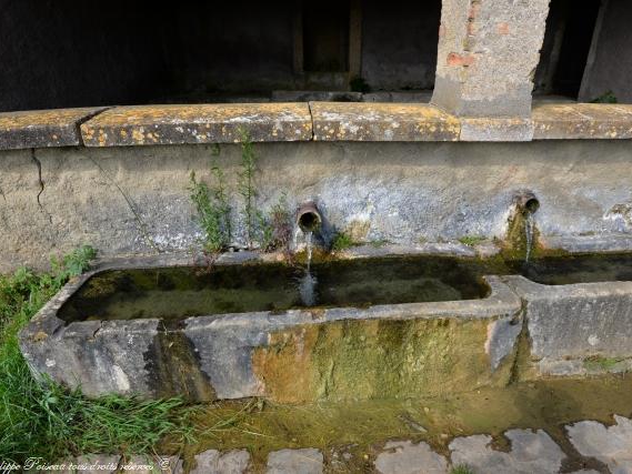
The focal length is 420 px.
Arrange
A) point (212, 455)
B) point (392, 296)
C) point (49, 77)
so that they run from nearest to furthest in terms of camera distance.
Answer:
point (212, 455)
point (392, 296)
point (49, 77)

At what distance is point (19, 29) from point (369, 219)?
12.5 ft

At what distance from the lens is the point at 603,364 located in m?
2.44

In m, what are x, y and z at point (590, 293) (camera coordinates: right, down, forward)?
(1.52, 0.31, 2.30)

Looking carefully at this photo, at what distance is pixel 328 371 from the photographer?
2.26 m

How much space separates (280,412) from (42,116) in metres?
2.25

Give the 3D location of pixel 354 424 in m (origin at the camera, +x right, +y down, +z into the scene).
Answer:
(0.20, 0.98, 2.22)

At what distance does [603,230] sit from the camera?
121 inches

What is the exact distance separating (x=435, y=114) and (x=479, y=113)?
26cm

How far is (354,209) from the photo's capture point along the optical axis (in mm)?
2910

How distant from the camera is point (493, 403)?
2312mm

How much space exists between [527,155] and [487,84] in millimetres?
586

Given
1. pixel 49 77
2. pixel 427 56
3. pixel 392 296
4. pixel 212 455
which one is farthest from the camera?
pixel 427 56

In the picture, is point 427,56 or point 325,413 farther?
point 427,56

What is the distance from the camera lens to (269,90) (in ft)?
26.7

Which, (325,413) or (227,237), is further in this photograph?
(227,237)

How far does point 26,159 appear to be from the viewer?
2.60m

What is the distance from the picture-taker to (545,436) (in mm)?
2121

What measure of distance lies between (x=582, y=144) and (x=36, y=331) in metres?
3.41

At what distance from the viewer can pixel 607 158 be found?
2.85m

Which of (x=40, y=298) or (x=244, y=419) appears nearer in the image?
(x=244, y=419)

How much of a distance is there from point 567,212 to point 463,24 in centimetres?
153

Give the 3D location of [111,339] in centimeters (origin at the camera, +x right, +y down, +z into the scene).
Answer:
(-101, 50, 213)
